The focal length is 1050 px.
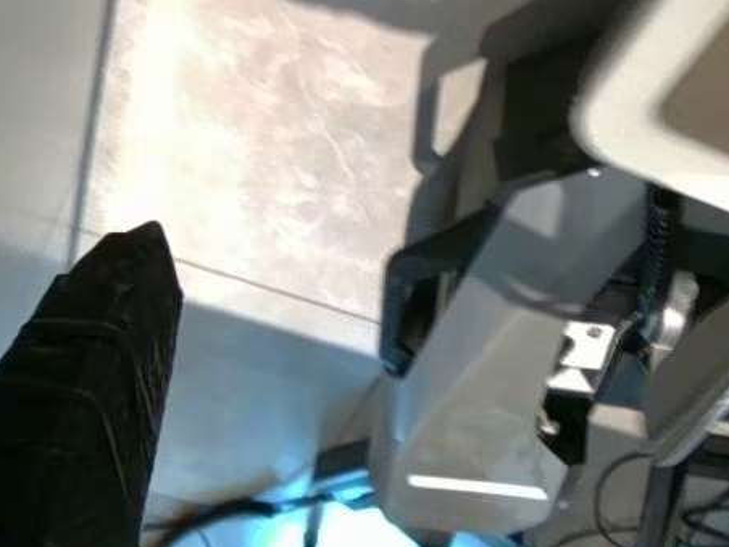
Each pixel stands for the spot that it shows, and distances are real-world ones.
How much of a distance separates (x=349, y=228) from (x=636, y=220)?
1.526ft

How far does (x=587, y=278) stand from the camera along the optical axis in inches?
27.36

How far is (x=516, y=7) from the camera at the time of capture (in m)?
0.838

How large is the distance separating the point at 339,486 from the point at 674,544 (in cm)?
65.3

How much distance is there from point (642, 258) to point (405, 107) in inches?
12.88

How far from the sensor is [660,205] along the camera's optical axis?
0.635m

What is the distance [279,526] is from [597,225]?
1083 millimetres

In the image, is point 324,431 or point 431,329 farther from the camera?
point 324,431

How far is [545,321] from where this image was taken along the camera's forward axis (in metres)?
0.744

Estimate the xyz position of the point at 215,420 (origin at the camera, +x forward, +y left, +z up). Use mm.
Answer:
(1415, 196, -195)

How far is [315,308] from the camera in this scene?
1.194 metres

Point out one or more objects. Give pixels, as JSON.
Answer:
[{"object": "white holder", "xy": [629, 120]}]

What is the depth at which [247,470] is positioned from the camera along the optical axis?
59.81 inches

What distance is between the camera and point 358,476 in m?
1.402

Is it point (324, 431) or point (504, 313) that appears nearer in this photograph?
point (504, 313)

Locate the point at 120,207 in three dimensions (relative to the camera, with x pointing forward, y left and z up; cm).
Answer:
(110.1, 24.6, 6.7)

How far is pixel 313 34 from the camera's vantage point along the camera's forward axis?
2.944 ft
